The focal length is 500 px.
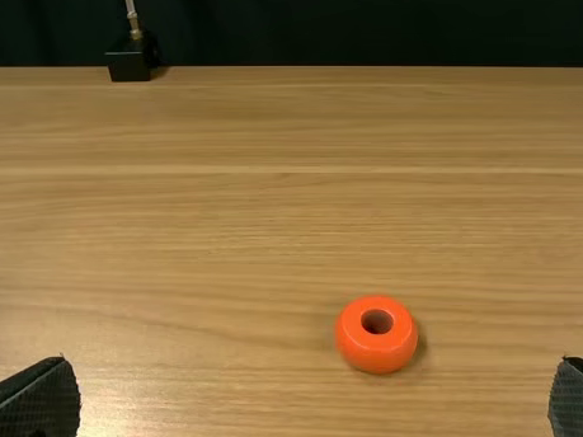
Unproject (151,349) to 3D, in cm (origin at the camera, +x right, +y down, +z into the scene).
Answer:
(-7.7, 7.3, 27.7)

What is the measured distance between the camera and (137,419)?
24.5 cm

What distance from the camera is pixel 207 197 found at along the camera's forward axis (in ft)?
1.278

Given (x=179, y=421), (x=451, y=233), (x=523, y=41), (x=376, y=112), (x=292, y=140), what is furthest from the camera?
(x=523, y=41)

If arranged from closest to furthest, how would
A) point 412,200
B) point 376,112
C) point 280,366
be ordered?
point 280,366 < point 412,200 < point 376,112

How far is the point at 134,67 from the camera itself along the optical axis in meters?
0.568

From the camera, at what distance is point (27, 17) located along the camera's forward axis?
705mm

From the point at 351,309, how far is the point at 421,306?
52mm

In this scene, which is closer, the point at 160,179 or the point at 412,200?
the point at 412,200

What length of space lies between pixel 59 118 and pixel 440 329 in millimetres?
426

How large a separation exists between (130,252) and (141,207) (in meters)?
0.051

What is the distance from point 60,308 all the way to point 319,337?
15.8 cm

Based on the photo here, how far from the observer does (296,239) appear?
346 millimetres

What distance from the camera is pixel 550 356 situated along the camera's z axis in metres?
0.262

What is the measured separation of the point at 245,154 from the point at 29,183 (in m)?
0.180

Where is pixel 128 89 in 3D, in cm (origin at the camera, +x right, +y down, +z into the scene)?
(-18.2, -14.5, 55.6)

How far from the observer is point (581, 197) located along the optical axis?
0.372 m

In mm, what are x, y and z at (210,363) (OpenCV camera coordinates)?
(-43, 78, 269)

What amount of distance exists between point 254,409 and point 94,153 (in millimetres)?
301

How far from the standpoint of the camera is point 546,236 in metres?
0.337

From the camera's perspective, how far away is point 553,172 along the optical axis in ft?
1.312

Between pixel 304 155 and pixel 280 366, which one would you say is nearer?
pixel 280 366

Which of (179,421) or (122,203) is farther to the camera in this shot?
(122,203)
